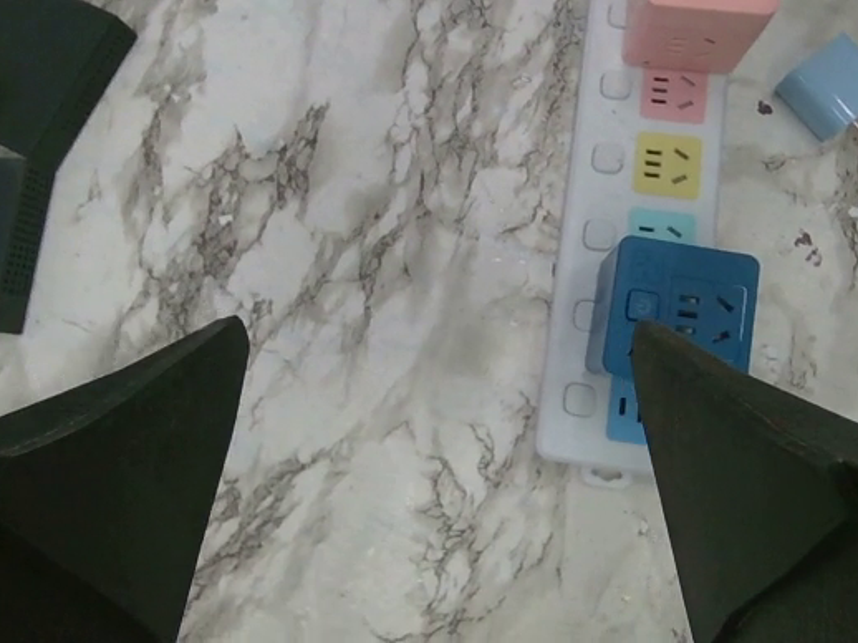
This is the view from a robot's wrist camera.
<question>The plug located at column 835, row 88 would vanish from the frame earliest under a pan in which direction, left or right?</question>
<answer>Left.</answer>
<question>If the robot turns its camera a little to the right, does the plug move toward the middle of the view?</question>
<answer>Yes.</answer>
